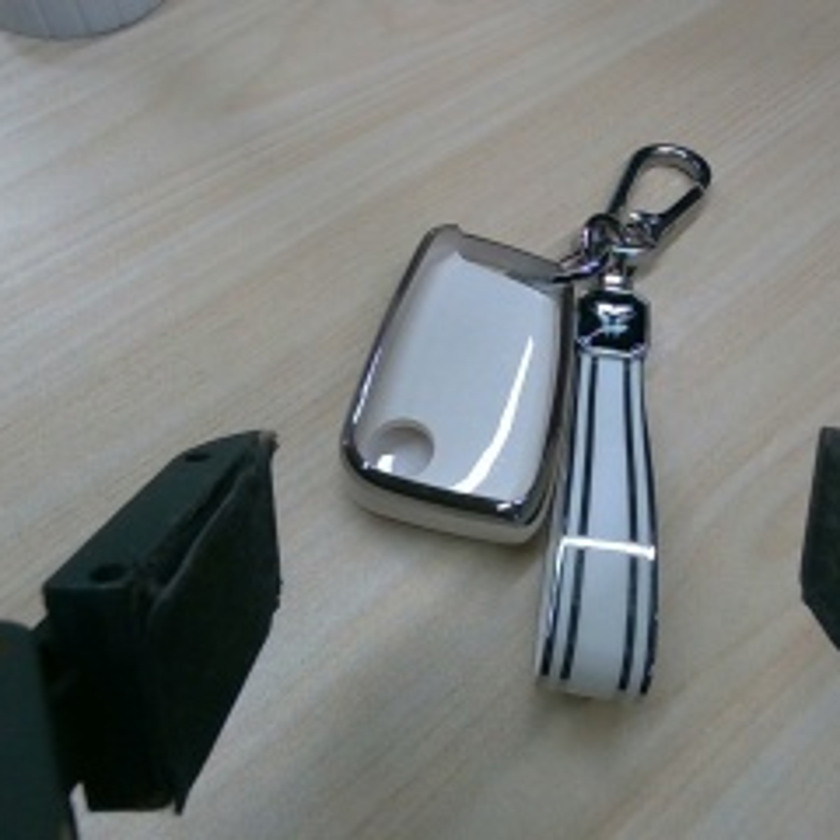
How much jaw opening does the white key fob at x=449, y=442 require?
about 41 mm

